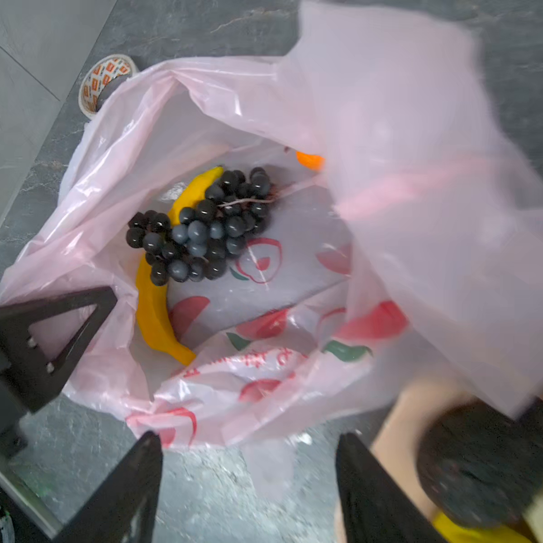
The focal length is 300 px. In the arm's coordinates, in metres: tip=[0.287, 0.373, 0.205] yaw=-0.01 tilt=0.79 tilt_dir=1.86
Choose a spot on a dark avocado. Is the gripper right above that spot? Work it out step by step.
Dark avocado: pixel (491, 460)
Spot straight below the gripper: (307, 391)
Gap right in the image ≈ 0.107 m
Gap up in the image ≈ -0.027 m
Image right, in the arm's axes = (cos(yaw), sin(yaw)) = (cos(-0.01), sin(-0.01)) = (1.000, -0.010)
Image up, in the arm's axes = (-sin(yaw), cos(yaw)) = (0.010, 1.000)
Move = gap right × image right + gap up × image up = 0.107 × (1.000, -0.010) + (-0.027) × (0.010, 1.000) = (0.107, -0.028) m
New position = tip + move = (0.287, 0.373) + (0.107, -0.028) = (0.394, 0.345) m
Distance to move = √(0.107² + (-0.028)²) = 0.111 m
Lined up (within 0.02 m)? 0.111 ≥ 0.02, so no
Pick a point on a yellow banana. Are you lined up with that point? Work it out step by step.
Yellow banana: pixel (158, 310)
Spot straight below the gripper: (307, 391)
Gap right in the image ≈ -0.145 m
Gap up in the image ≈ 0.072 m
Image right, in the arm's axes = (cos(yaw), sin(yaw)) = (cos(-0.01), sin(-0.01)) = (1.000, -0.010)
Image up, in the arm's axes = (-sin(yaw), cos(yaw)) = (0.010, 1.000)
Move = gap right × image right + gap up × image up = -0.145 × (1.000, -0.010) + 0.072 × (0.010, 1.000) = (-0.144, 0.073) m
New position = tip + move = (0.287, 0.373) + (-0.144, 0.073) = (0.143, 0.446) m
Distance to move = √((-0.144)² + 0.073²) = 0.161 m
Lined up (within 0.02 m)? 0.161 ≥ 0.02, so no
